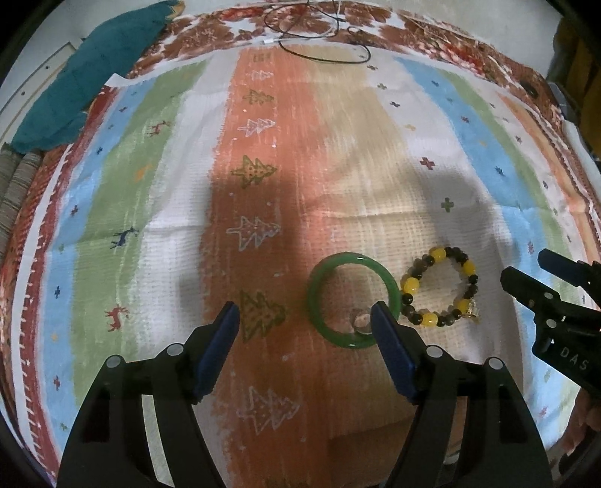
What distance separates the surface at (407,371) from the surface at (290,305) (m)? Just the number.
0.108
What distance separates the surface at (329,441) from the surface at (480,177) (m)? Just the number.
0.325
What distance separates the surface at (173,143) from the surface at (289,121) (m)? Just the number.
0.141
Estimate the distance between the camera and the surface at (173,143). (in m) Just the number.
0.223
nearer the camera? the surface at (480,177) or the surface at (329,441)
surface at (329,441)
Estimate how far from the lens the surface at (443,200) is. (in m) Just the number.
0.205
